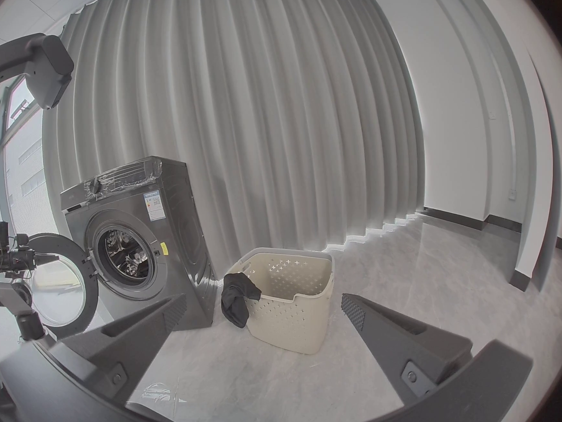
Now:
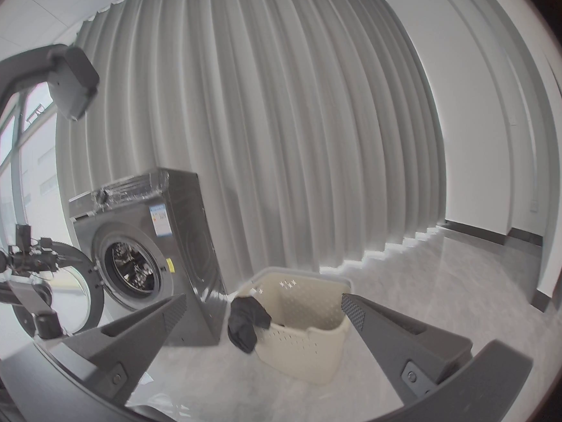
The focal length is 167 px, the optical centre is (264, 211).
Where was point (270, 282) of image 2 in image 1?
[258, 261]
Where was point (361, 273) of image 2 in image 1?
[343, 255]
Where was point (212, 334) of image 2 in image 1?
[206, 315]
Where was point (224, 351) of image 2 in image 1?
[218, 331]
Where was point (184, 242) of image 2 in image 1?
[177, 227]
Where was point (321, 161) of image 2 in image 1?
[303, 150]
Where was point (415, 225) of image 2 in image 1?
[394, 212]
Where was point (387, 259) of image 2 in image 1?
[368, 242]
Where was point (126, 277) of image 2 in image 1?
[118, 266]
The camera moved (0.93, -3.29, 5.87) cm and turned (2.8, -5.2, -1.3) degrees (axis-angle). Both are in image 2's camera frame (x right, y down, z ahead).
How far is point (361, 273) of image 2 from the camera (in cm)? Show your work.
Same point in image 1: (343, 255)
Lens distortion: too large to triangulate
Depth: about 103.8 cm
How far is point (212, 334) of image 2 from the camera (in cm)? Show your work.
Same point in image 1: (206, 315)
Lens distortion: too large to triangulate
Depth: about 64.2 cm
